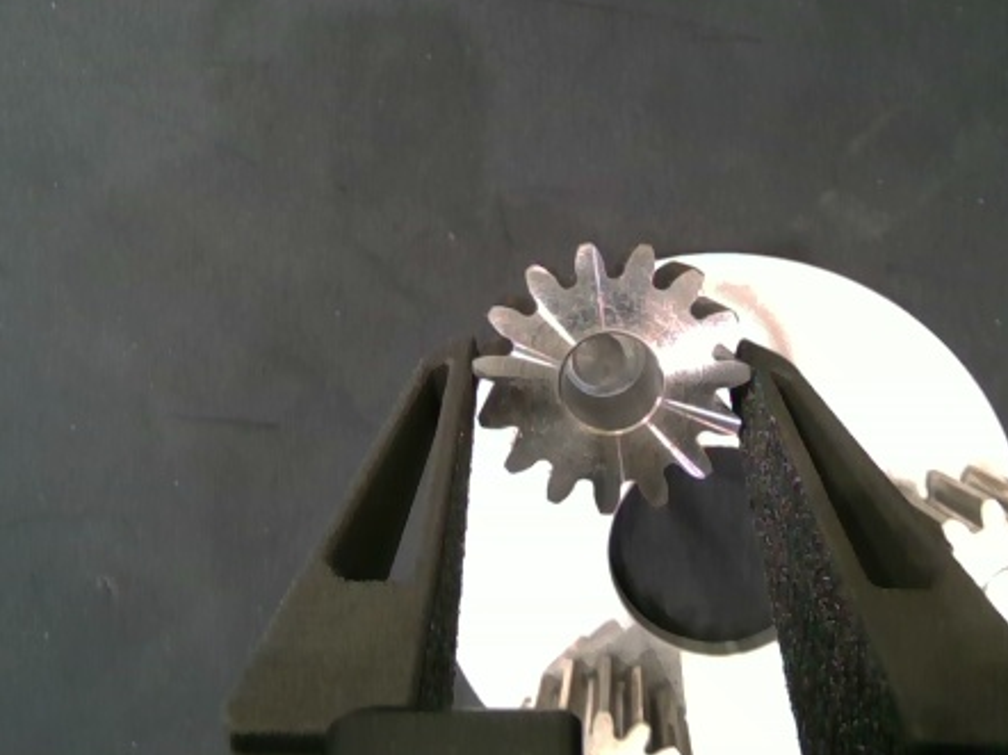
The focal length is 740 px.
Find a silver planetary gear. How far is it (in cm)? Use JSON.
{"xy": [616, 370], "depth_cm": 11.2}
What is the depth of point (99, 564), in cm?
19.7
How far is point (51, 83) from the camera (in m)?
0.18
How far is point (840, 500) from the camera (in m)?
0.09
